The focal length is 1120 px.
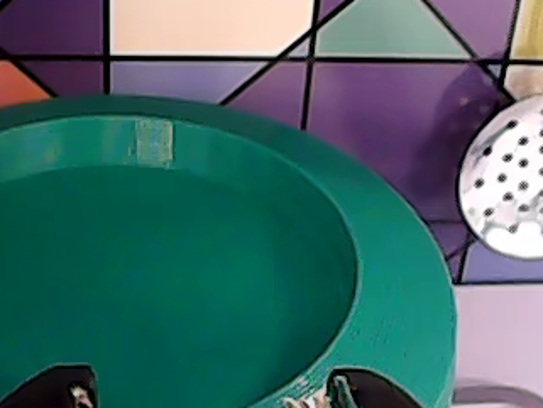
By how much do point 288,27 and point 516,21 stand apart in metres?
0.07

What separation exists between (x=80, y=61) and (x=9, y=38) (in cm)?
2.3

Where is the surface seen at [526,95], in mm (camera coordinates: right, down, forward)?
(85, -36, 370)

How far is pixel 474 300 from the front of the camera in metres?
0.41

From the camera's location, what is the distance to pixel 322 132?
368 mm

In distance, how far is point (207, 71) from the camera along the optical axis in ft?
1.15

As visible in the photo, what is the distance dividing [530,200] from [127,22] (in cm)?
14.5

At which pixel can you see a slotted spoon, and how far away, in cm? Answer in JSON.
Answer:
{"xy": [542, 176], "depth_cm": 36.7}

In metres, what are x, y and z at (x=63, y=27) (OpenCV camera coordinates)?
(-0.064, -0.054, 0.336)

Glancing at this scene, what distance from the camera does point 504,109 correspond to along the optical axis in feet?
1.17

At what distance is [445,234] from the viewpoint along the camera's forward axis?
0.40 m

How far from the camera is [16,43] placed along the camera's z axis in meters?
0.34

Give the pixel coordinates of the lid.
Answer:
[105, 248]

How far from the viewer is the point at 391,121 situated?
36.9 centimetres

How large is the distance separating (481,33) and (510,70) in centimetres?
1.8

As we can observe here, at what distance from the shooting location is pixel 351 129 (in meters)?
0.37
